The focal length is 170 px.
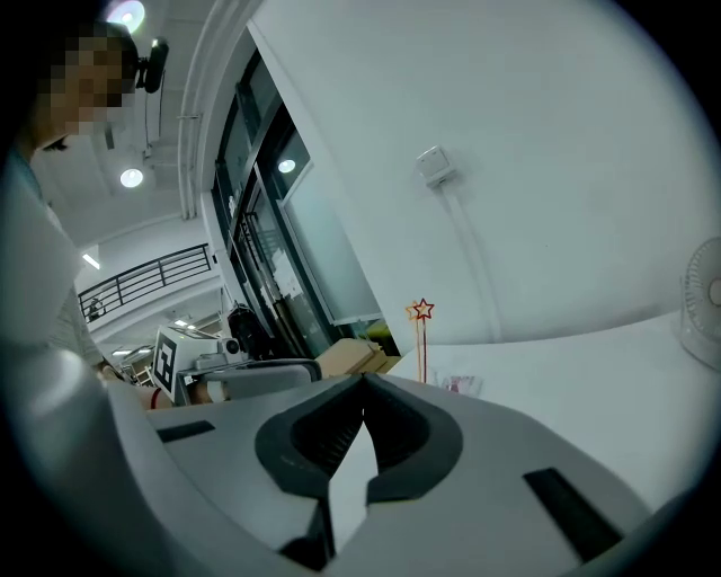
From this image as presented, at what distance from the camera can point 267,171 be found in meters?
1.40

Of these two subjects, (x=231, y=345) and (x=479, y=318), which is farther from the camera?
(x=479, y=318)

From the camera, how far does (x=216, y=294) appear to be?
12.186 ft

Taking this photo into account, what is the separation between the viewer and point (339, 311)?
1.44 metres

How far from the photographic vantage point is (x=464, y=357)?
40.5 centimetres

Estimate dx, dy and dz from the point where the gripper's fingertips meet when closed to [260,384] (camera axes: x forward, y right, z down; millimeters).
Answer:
(8, -75, 24)

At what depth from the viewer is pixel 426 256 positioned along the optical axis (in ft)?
1.62

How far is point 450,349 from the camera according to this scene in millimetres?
473

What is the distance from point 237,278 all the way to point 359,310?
3.31 m

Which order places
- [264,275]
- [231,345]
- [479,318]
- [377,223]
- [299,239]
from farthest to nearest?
[264,275]
[299,239]
[377,223]
[479,318]
[231,345]

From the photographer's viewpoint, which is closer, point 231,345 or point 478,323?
point 231,345

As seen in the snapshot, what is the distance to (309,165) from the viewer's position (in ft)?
3.49

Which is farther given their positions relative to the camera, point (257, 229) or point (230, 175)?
point (230, 175)

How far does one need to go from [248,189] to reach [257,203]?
20.8 cm

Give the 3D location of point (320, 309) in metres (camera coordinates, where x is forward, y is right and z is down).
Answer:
(1.522, -0.382, 0.186)

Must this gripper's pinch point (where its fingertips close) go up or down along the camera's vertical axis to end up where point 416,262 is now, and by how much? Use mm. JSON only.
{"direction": "up", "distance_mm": 139}

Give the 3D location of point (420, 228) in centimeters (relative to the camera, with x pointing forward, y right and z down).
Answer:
(47.5, 17.5, -18.2)

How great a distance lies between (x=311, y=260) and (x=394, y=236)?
106.7 cm

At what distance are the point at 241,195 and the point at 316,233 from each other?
144.1cm

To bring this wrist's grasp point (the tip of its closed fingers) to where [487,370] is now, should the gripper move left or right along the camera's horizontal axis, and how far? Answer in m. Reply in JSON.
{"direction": "right", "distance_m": 0.299}

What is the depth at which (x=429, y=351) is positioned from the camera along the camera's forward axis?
52.5cm

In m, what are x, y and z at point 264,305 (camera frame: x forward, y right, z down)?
(2.620, -1.650, 0.284)

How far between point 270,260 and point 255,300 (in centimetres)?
149.2

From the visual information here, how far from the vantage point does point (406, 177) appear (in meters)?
0.44

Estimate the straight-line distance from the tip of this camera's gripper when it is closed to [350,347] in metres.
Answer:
0.66

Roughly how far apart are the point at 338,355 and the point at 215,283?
445.3 centimetres

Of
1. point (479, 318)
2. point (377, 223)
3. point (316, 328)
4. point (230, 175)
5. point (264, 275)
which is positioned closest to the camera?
point (479, 318)
